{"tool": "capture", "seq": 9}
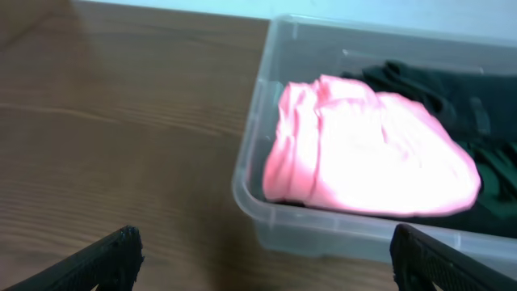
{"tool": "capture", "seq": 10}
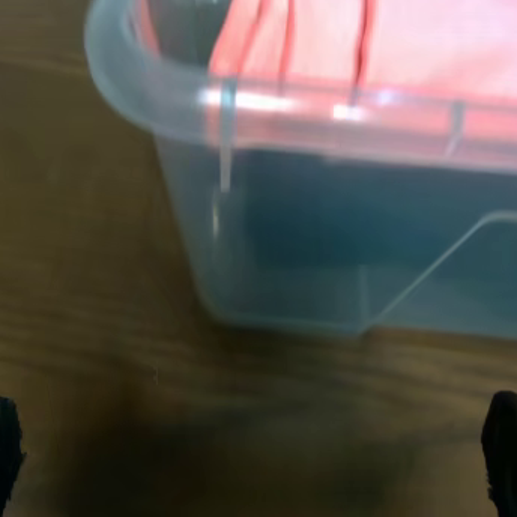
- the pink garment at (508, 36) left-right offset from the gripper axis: Right: 7 centimeters
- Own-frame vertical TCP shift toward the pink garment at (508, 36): Up
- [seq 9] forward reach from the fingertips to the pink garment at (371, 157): 12 centimeters
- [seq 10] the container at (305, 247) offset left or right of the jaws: Right: 2 centimeters
